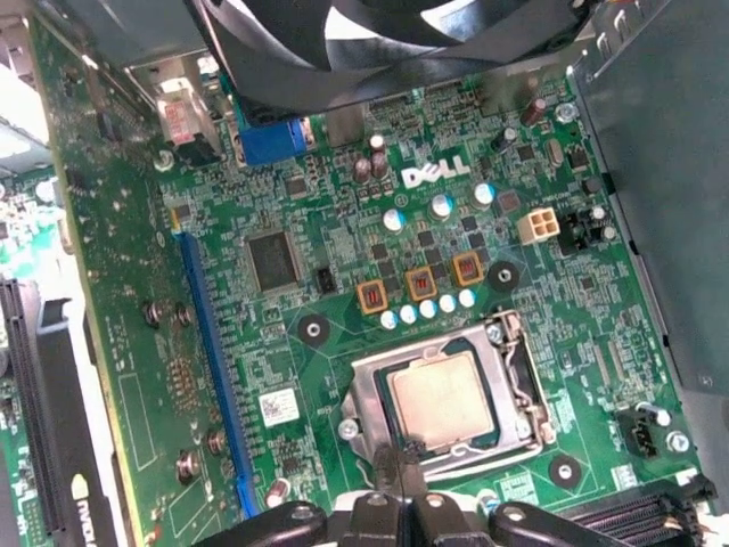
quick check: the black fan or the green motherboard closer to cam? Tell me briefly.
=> The black fan, I think.
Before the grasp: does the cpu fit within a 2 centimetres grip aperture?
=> No.
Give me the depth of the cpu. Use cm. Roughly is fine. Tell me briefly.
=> 16 centimetres from the camera.
